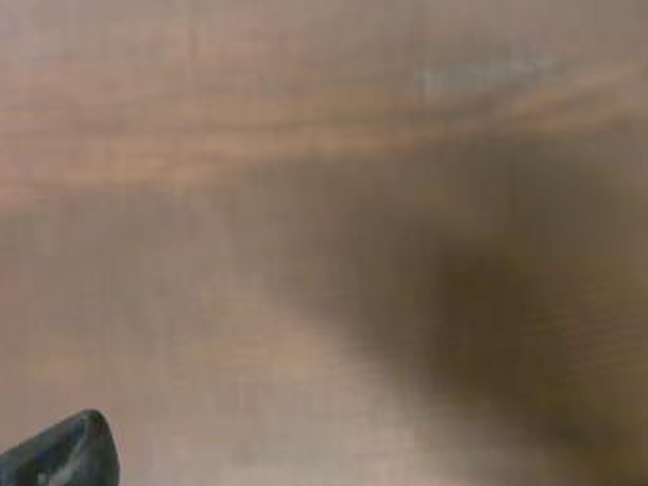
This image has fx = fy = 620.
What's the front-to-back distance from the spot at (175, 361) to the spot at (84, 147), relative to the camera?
5.7 centimeters

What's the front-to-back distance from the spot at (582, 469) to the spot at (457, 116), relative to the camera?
8.1 centimeters

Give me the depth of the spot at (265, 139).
34.9 centimeters

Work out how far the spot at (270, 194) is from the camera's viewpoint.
33.5 centimeters

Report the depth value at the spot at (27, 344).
31.9 centimeters

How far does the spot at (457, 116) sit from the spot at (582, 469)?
19.3 centimeters

